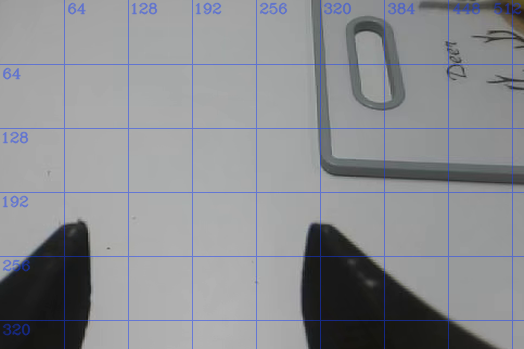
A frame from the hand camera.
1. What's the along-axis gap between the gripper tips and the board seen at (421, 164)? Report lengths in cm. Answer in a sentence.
Counting only the direction the gripper points, the board seen at (421, 164) is ahead of the jaw tips by 25.0 centimetres.
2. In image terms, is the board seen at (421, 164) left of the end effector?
nope
